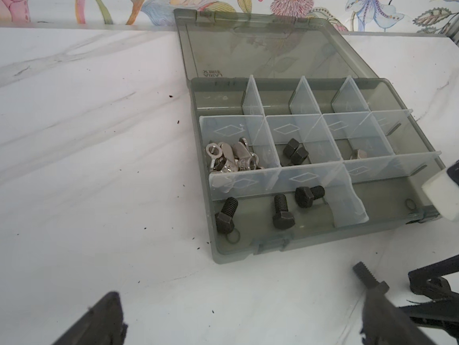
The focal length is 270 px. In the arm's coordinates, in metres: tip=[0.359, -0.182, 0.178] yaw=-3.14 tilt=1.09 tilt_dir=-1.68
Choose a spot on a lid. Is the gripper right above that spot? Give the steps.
Lid: at (233, 45)
Going straight down, the gripper lands at: (200, 338)
Error right in the picture ≈ 0.021 m
Error up in the picture ≈ 0.380 m
Picture right, in the arm's axes = (cos(yaw), sin(yaw)) = (cos(-3.14), sin(-3.14)) = (-1.000, -0.002)
Picture up, in the arm's axes = (-sin(yaw), cos(yaw)) = (0.002, -1.000)
Move = error right × picture right + error up × picture up = 0.021 × (-1.000, -0.002) + 0.380 × (0.002, -1.000) = (-0.020, -0.380) m
Goal = tip + move = (0.359, -0.182) + (-0.020, -0.380) = (0.339, -0.562) m
Length of the move = √((-0.020)² + (-0.380)²) = 0.381 m
Lined up (within 0.02 m)? 0.381 ≥ 0.02, so no
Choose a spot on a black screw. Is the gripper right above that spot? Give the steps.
Black screw: at (225, 225)
Going straight down, the gripper lands at: (200, 338)
Error right in the picture ≈ 0.015 m
Error up in the picture ≈ 0.087 m
Picture right, in the arm's axes = (cos(yaw), sin(yaw)) = (cos(-3.14), sin(-3.14)) = (-1.000, -0.002)
Picture up, in the arm's axes = (-sin(yaw), cos(yaw)) = (0.002, -1.000)
Move = error right × picture right + error up × picture up = 0.015 × (-1.000, -0.002) + 0.087 × (0.002, -1.000) = (-0.015, -0.087) m
Goal = tip + move = (0.359, -0.182) + (-0.015, -0.087) = (0.344, -0.269) m
Length of the move = √((-0.015)² + (-0.087)²) = 0.088 m
Lined up (within 0.02 m)? 0.088 ≥ 0.02, so no
